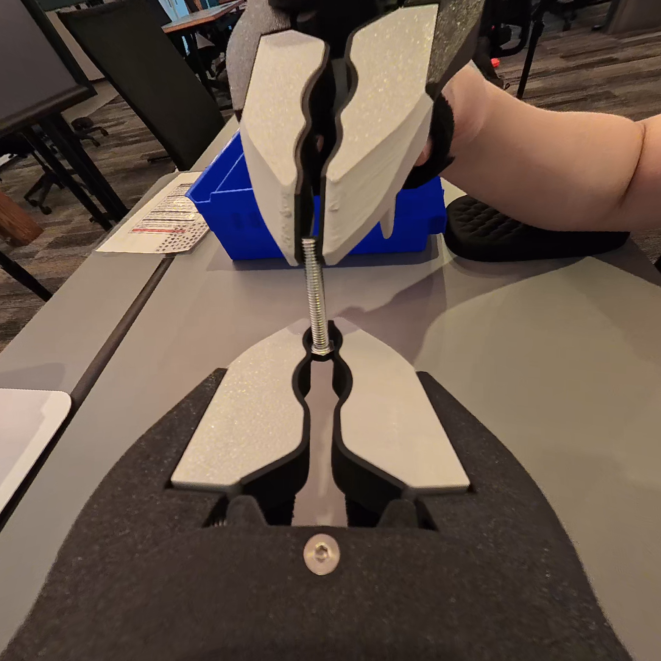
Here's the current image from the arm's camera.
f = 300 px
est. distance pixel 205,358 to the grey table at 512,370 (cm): 29.9
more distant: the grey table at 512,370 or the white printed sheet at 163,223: white printed sheet
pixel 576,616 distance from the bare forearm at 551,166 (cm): 32.8
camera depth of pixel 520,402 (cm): 24.5
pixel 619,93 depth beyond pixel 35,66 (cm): 153.7
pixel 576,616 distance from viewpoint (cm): 4.6
